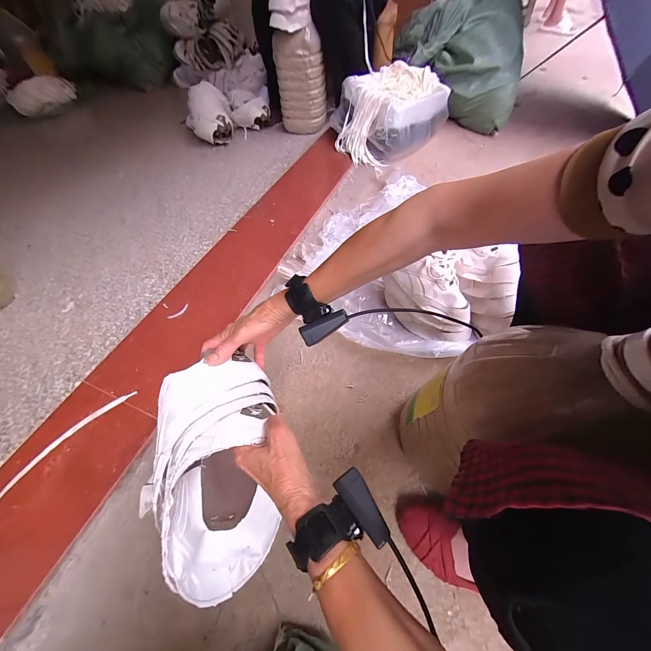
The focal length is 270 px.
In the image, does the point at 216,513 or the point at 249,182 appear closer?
the point at 216,513

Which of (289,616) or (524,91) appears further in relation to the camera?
(524,91)

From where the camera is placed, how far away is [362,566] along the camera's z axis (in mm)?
236

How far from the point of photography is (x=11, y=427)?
20.14 inches

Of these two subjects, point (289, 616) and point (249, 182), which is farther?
point (249, 182)

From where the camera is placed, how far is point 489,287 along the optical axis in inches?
22.82

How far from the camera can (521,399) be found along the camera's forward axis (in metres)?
0.264

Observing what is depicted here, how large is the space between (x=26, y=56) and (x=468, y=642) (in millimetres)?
2801

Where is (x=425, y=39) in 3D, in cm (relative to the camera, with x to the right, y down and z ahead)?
(43.2, -123.5, 118.1)

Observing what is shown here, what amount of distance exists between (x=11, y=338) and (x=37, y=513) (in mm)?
426

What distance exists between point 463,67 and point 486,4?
266 millimetres

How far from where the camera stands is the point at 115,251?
2.579 ft

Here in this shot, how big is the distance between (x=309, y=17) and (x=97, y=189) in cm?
90.6

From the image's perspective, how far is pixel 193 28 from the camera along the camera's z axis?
135.9 cm

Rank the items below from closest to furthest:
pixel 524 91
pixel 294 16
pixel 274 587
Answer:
pixel 274 587 < pixel 294 16 < pixel 524 91

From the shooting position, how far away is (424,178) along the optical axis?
1.044m

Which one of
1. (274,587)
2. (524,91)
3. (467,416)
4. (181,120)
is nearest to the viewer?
(467,416)

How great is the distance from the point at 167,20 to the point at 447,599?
2360 millimetres

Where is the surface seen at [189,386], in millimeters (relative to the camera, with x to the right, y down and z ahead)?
(-168, 76, 338)

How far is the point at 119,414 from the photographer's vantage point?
1.689ft

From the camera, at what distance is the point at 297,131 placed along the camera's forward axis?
1.118 meters

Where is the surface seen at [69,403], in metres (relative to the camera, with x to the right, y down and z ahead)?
(-0.495, 0.152, 0.529)

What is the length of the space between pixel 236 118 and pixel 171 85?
0.835 meters
